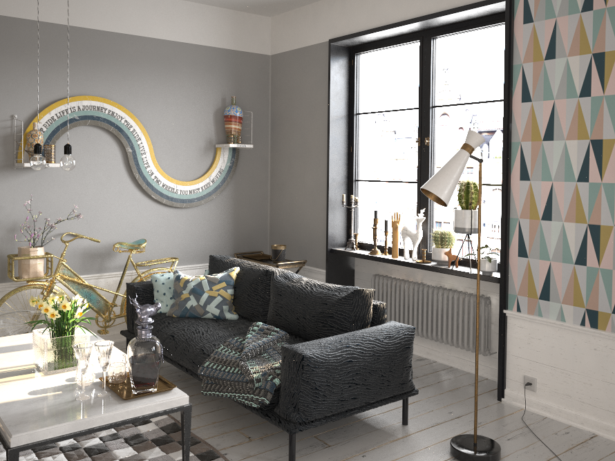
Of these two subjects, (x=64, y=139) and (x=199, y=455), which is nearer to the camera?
(x=199, y=455)

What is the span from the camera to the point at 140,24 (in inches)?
203

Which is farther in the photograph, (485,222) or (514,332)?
(485,222)

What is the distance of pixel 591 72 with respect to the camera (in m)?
3.46

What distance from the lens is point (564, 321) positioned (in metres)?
3.71

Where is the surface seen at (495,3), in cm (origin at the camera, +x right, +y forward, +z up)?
(122, 389, 148)

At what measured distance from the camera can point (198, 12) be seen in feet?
18.0

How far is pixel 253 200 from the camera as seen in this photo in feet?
19.8

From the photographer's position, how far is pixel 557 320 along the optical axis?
147 inches

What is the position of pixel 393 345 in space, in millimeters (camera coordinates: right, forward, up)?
(479, 3458, -639)

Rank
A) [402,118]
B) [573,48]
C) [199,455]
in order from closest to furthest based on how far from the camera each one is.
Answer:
[199,455]
[573,48]
[402,118]

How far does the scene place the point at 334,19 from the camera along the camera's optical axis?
5200 millimetres

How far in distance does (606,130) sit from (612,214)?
0.47 meters

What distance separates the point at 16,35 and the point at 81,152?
1005 millimetres

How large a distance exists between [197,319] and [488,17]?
2.96 metres

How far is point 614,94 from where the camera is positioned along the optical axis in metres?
3.37

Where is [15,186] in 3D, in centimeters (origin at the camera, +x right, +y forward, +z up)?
(-225, 469, 34)

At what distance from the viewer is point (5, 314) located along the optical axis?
14.5 feet

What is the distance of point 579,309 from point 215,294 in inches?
93.8

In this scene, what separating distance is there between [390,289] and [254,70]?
2.51 m

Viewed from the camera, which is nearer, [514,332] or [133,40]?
[514,332]

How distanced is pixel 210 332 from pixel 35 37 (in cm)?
269

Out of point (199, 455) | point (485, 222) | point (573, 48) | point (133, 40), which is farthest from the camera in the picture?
point (485, 222)
